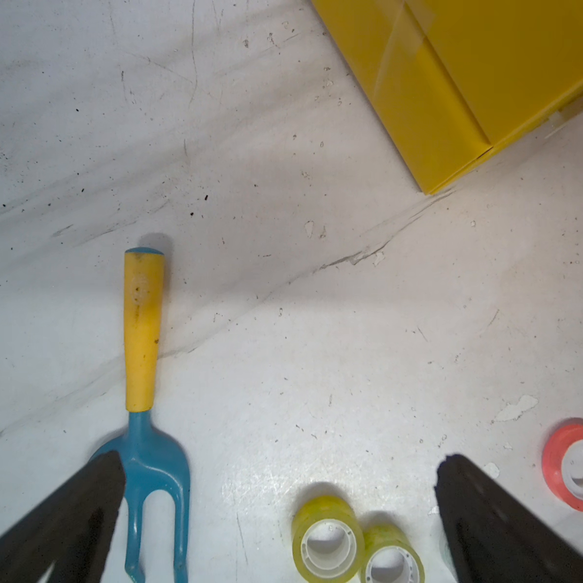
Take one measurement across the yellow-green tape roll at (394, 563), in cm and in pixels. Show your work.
Real size ≈ 3.4 cm
Opposite edges: (365, 553), (417, 553)
Size in pixels = 417 - 365 = 52 px
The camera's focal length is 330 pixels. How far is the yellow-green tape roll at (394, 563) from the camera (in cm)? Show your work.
Depth = focal length * real size / size in pixels = 330 * 3.4 / 52 = 21.6 cm
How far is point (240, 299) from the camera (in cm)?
24.0
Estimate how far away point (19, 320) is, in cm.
23.5
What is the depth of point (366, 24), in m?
0.204
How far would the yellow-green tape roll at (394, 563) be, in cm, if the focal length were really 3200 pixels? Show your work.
Depth = focal length * real size / size in pixels = 3200 * 3.4 / 52 = 209.2 cm
